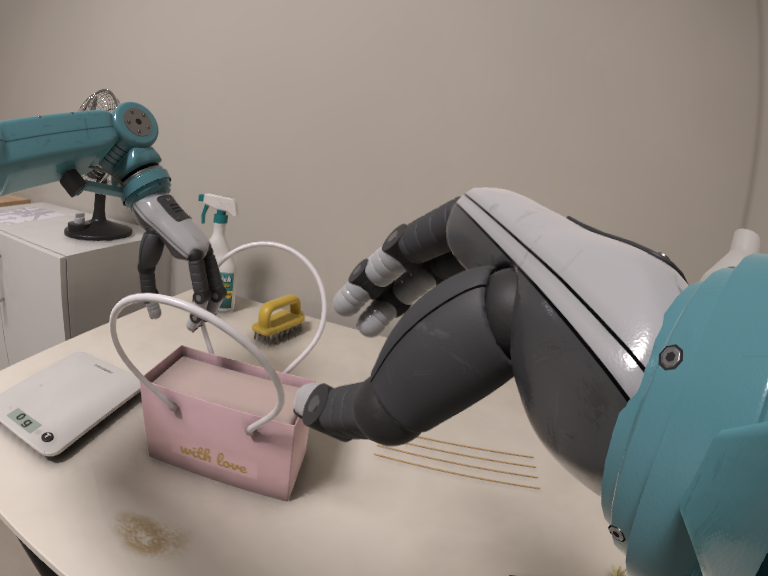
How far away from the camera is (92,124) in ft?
1.011

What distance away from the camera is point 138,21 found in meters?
0.928

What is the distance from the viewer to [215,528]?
1.099 ft

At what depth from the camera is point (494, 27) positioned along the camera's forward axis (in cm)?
77.6

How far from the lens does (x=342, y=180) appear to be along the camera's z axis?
0.934 m

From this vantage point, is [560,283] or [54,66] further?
[54,66]

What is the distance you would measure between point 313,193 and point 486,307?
0.924 meters

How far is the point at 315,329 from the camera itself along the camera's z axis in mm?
907

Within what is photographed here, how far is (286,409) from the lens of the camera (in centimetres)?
41.1

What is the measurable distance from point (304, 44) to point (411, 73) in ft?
0.967

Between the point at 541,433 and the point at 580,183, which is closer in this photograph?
the point at 541,433

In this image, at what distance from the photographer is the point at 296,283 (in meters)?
1.019

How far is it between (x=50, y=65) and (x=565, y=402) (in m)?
1.957

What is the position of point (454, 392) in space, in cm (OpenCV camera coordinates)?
(1.6, 2.4, 8.9)

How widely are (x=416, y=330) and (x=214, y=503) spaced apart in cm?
41.0

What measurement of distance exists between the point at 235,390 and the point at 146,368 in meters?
0.283

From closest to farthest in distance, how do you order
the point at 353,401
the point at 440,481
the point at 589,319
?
the point at 589,319, the point at 353,401, the point at 440,481

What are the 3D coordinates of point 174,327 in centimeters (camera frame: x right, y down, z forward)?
(-43.9, 8.3, 74.6)

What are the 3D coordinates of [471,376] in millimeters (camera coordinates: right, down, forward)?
(20, 20, 86)

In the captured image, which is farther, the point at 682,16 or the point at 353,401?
the point at 682,16

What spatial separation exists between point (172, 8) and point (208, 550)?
4.522 ft

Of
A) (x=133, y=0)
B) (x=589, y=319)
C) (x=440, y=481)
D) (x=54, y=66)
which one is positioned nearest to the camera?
(x=589, y=319)

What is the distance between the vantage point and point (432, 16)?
31.37 inches
